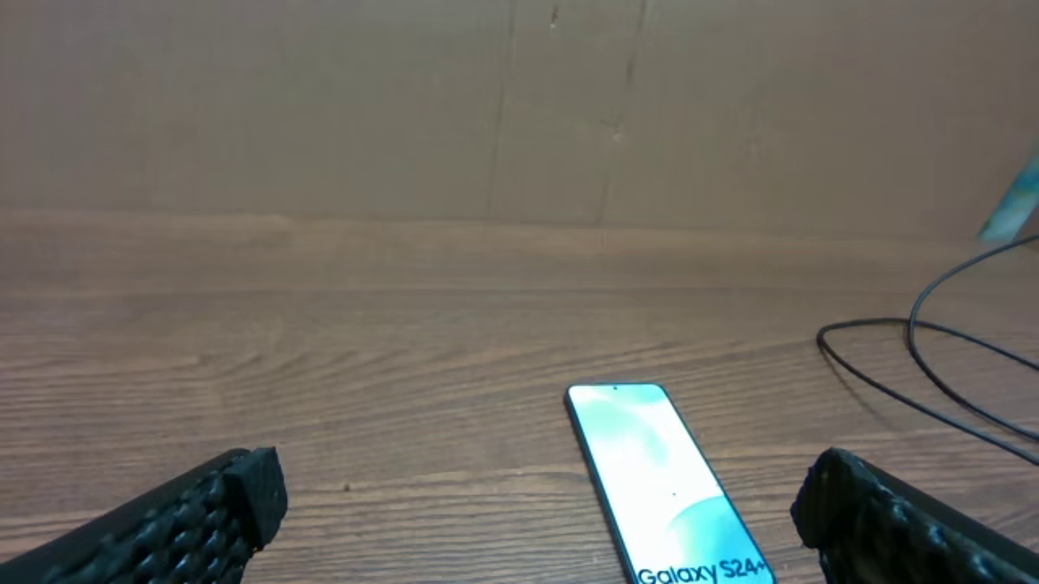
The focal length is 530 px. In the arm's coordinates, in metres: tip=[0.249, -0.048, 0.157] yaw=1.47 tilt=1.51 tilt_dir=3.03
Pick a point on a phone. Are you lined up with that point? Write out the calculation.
Phone: at (684, 541)
Where the gripper would land if lowered vertically: below the picture
Error right in the picture ≈ 0.113 m
Error up in the picture ≈ 0.110 m
Picture right, in the arm's axes = (cos(yaw), sin(yaw)) = (cos(1.47), sin(1.47)) = (0.101, 0.995)
Picture up, in the arm's axes = (-sin(yaw), cos(yaw)) = (-0.995, 0.101)
Move = error right × picture right + error up × picture up = 0.113 × (0.101, 0.995) + 0.110 × (-0.995, 0.101) = (-0.098, 0.124) m
New position = tip + move = (0.249, -0.048) + (-0.098, 0.124) = (0.151, 0.076) m
Distance to move = √((-0.098)² + 0.124²) = 0.158 m
Lined up (within 0.02 m)? 0.158 ≥ 0.02, so no
